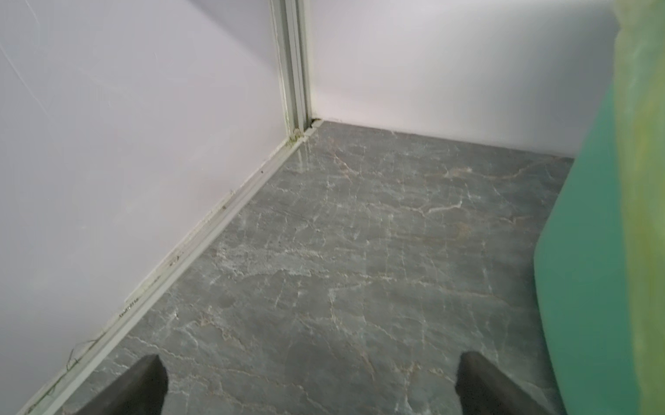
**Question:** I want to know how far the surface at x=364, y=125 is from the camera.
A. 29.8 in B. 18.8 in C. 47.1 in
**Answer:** B

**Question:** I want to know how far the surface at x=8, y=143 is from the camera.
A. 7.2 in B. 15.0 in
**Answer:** A

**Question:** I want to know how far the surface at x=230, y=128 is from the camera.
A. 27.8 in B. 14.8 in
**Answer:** B

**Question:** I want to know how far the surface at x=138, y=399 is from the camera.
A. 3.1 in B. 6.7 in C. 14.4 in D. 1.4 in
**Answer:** A

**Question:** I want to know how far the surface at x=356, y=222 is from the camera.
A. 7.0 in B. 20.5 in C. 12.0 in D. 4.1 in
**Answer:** C

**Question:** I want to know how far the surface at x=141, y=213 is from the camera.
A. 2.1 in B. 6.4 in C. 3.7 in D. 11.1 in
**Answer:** D

